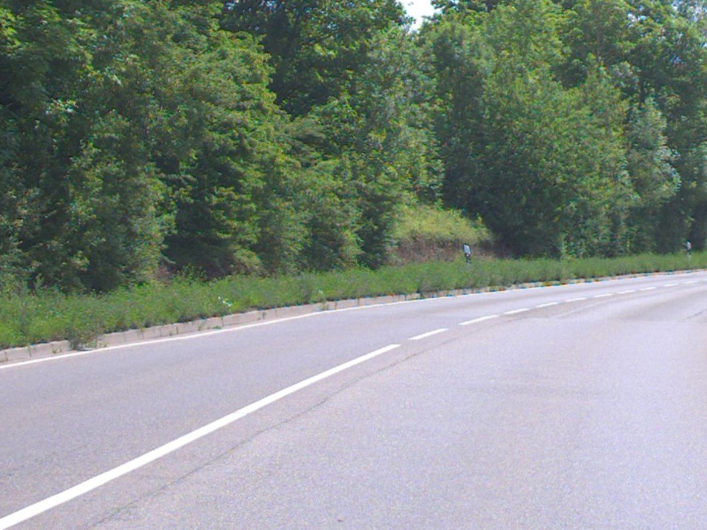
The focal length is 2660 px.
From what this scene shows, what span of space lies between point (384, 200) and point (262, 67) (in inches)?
469

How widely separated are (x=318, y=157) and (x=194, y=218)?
12764 mm

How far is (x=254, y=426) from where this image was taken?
1919cm

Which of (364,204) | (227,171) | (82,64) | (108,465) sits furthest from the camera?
(364,204)

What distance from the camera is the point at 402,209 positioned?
7088 centimetres

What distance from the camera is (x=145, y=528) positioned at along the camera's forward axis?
12.8 metres

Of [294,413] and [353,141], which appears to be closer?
[294,413]

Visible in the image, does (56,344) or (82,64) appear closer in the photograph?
(56,344)

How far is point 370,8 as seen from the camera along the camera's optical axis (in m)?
73.2

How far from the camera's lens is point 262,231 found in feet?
206

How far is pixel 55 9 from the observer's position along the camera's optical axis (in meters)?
43.1

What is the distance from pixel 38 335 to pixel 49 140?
55.8 ft

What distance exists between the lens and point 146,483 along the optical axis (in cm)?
1523

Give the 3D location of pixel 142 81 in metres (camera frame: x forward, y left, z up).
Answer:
(48.80, 3.85, 3.34)

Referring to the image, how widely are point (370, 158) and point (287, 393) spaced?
156 ft

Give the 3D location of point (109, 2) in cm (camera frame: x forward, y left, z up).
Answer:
(4498, 410, 438)

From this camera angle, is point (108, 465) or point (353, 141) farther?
point (353, 141)

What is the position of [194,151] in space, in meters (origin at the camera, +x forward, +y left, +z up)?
(56.98, 3.39, 2.40)

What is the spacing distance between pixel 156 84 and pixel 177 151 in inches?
314

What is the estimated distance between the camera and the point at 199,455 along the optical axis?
17007mm

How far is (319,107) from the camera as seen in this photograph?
72.5m

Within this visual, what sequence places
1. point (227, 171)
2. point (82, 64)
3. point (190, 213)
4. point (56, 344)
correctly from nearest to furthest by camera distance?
point (56, 344), point (82, 64), point (190, 213), point (227, 171)

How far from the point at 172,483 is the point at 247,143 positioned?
43.6 meters
